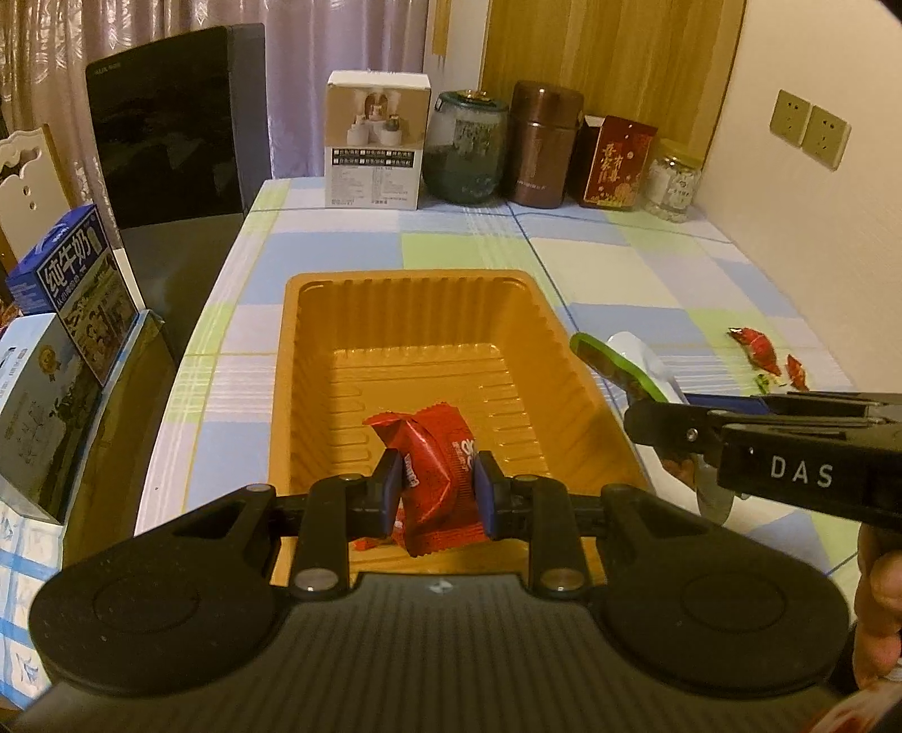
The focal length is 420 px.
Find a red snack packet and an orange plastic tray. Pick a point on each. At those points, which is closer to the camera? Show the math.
Red snack packet: pixel (437, 512), depth ≈ 13.9 cm
Orange plastic tray: pixel (367, 344), depth ≈ 36.8 cm
Comparison: 13.9 < 36.8
Answer: red snack packet
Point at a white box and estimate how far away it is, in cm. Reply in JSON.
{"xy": [377, 113], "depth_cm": 46.9}
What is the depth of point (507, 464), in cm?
30.2
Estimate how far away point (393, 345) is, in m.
0.374
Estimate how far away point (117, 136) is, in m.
0.542
